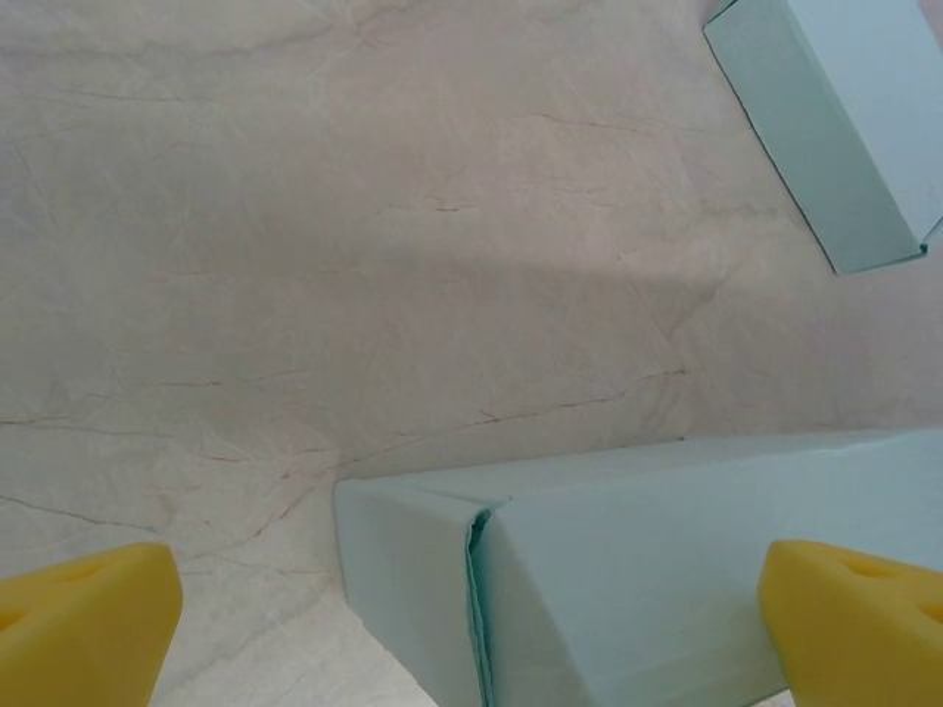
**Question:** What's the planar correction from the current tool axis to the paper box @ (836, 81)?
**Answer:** That's 17.1 centimetres right and 7.0 centimetres up.

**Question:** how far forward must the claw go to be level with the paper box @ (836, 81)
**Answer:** Around 22.2 centimetres to go.

